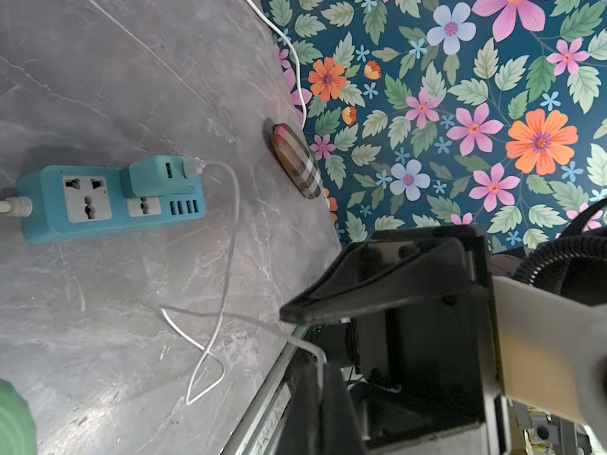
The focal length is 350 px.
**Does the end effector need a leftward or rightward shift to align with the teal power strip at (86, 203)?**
Left, judging by the image.

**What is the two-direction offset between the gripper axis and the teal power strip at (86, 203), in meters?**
Move the gripper 0.188 m to the left and 0.049 m down.

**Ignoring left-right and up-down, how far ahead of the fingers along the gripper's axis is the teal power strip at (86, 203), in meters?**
I'd say 0.178 m.

